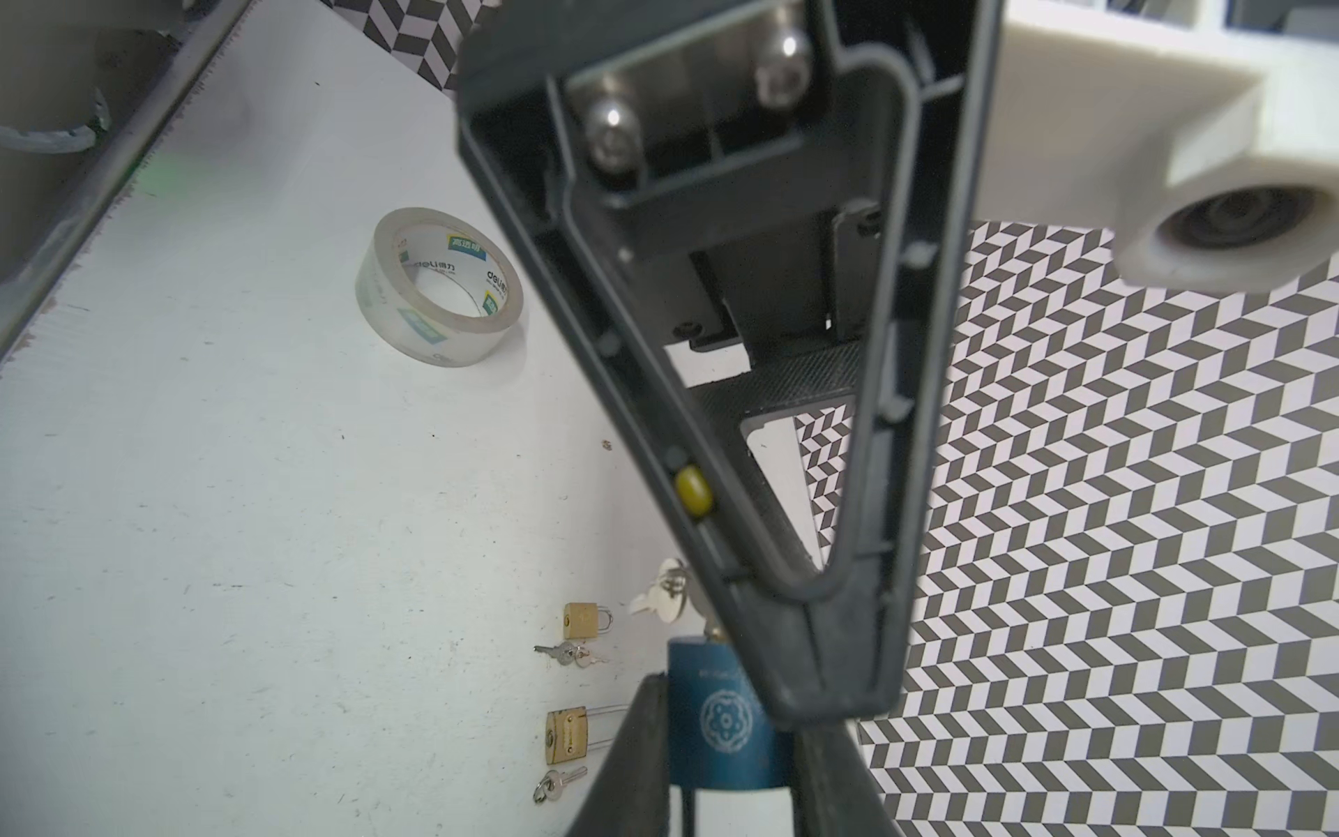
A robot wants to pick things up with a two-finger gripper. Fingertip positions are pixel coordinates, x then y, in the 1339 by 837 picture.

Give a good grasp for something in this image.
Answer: [[453, 308], [473, 383]]

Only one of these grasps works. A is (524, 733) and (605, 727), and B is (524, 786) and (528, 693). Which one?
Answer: A

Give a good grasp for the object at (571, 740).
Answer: [[533, 738], [595, 730]]

